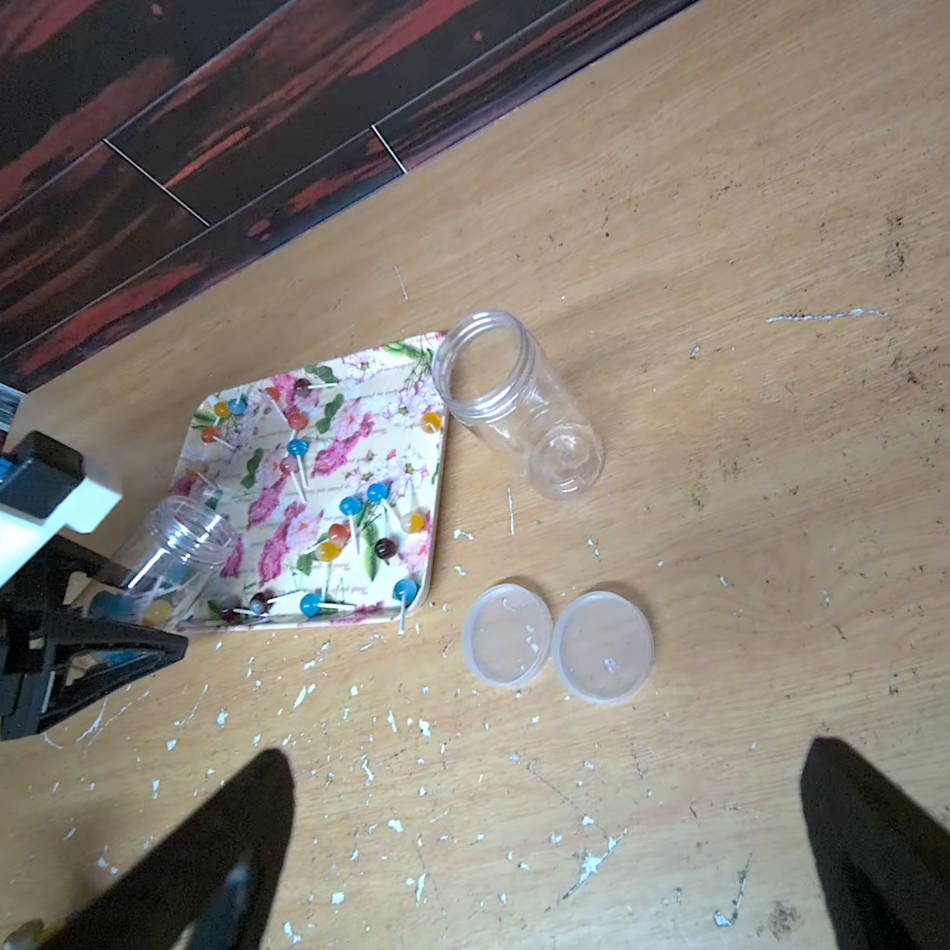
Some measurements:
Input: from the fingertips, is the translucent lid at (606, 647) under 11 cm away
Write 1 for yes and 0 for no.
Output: 0
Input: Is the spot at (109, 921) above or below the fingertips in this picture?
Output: below
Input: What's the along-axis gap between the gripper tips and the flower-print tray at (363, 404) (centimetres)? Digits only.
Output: 35.8
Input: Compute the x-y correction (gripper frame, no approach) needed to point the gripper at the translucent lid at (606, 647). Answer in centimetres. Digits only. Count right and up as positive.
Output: 3.5, -12.3
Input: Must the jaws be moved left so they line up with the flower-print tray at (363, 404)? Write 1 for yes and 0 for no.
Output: 1
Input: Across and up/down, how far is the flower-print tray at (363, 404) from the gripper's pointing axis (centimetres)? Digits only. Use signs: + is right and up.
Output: -15.1, -6.4
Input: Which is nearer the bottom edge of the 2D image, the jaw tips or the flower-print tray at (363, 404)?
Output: the jaw tips
